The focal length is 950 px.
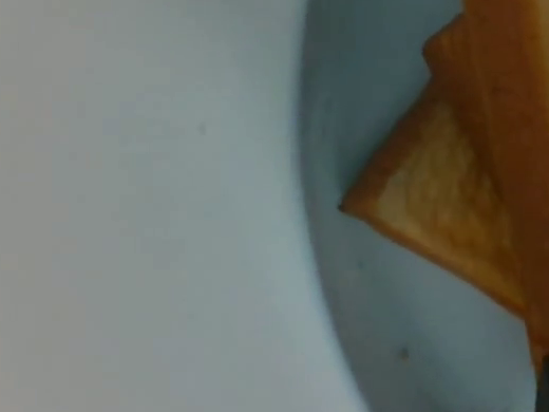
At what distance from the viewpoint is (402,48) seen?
6.28 inches

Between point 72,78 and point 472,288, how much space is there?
7.9 cm

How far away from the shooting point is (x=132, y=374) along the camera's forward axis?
15.7 centimetres

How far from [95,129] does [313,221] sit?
0.036 meters

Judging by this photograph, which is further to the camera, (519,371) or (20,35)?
(519,371)

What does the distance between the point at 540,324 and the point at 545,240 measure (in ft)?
0.045

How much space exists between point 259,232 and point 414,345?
0.117 feet

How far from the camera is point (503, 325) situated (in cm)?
17.5

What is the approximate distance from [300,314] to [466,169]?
3.8 cm

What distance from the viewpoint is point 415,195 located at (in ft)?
0.495

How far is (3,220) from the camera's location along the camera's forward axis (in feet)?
0.489

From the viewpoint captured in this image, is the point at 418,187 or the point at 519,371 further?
the point at 519,371

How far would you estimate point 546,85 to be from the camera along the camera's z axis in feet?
0.388

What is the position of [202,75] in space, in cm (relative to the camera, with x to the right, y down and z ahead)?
(-1.1, -2.1, 15.5)

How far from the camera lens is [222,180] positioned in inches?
6.22

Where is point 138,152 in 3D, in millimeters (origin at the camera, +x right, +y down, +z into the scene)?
(-21, -8, 154)

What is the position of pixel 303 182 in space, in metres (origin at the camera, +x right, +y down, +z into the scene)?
(0.005, -0.004, 0.152)

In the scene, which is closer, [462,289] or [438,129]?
[438,129]

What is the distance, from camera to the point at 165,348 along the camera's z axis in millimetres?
158

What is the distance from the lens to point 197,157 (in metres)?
0.157

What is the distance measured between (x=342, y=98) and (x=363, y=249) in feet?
0.087
